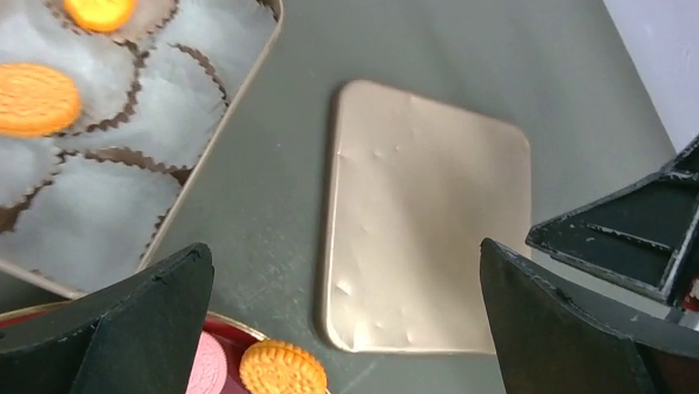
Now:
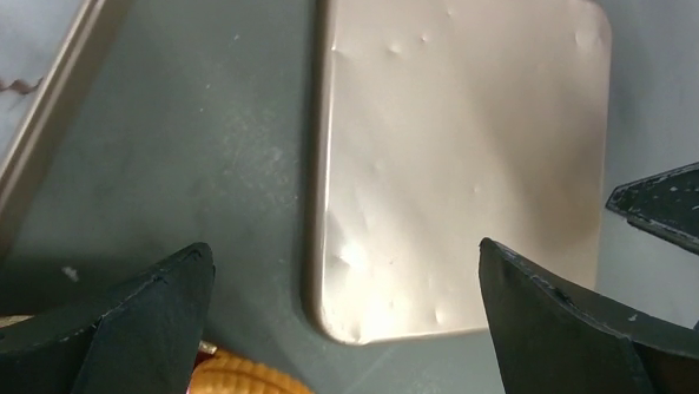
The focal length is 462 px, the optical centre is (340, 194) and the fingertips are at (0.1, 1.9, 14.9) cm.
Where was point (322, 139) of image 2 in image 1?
[330, 209]
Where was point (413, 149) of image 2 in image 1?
[390, 218]
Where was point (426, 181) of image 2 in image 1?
[399, 240]
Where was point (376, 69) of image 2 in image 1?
[366, 166]
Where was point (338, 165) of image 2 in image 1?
[340, 226]
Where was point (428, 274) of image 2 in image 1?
[402, 305]
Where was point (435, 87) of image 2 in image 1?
[405, 179]
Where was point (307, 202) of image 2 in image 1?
[319, 250]
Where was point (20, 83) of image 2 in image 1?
[162, 167]
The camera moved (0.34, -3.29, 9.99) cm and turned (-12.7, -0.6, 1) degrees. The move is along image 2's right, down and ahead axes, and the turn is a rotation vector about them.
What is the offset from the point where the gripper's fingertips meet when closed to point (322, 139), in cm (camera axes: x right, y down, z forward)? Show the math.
Same point in image 1: (330, 209)
Lens distortion: small
Without the rotation = (330, 209) rotated by (12.7, 0.6, -1) degrees = (334, 106)
Disparity in y = 106 - 139 = -33 px
Pixels from centre = 106 - 194 = -88 px
Depth = (focal length × move down - pixels from centre × move ahead) / disparity = (462 × (-3.29) - (-88) × 9.99) / (-33) = (-1519.98 - (-879.12)) / (-33) = -640.86 / (-33) = 19.4 cm
Right of the camera = (x - centre x) × depth / focal length = (322 - 340) × 19.4 / 462 = -0.8 cm
Down from the camera = (y - centre y) × depth / focal length = (139 - 194) × 19.4 / 462 = -2.3 cm
Offset = (right, down, depth) - fingertips = (-0.8, -2.3, 19.4) - (0.1, 1.9, 14.9) = (-0.9, -4.2, 4.5) cm
Would the fingertips close on that exact spot? no
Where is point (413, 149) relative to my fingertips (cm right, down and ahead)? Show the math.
Same point in image 1: (390, 218)
Lens distortion: small
Without the rotation = (390, 218) rotated by (12.7, 0.6, -1) degrees = (395, 114)
Disparity in y = 114 - 149 = -35 px
Pixels from centre = 114 - 194 = -80 px
Depth = (focal length × move down - pixels from centre × move ahead) / disparity = (462 × (-3.29) - (-80) × 9.99) / (-35) = (-1519.98 - (-799.2)) / (-35) = -720.78 / (-35) = 20.6 cm
Right of the camera = (x - centre x) × depth / focal length = (413 - 340) × 20.6 / 462 = 3.3 cm
Down from the camera = (y - centre y) × depth / focal length = (149 - 194) × 20.6 / 462 = -2.0 cm
Offset = (right, down, depth) - fingertips = (3.3, -2.0, 20.6) - (0.1, 1.9, 14.9) = (3.2, -3.9, 5.7) cm
Would the fingertips close on that exact spot? no
